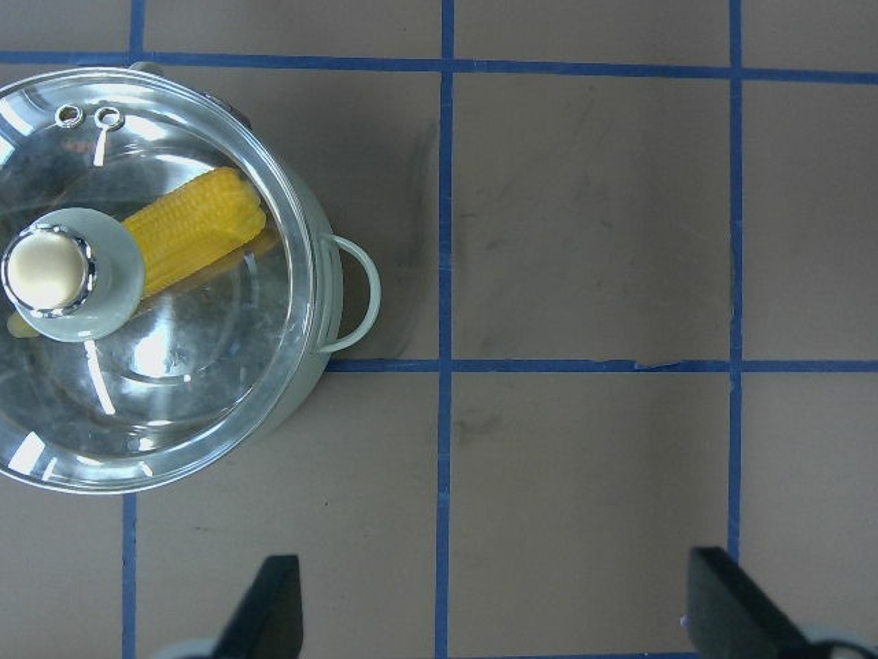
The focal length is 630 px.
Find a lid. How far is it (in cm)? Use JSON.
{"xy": [207, 397], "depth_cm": 42.9}
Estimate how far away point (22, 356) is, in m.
0.411
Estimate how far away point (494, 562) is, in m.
0.505
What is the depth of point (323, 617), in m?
0.498
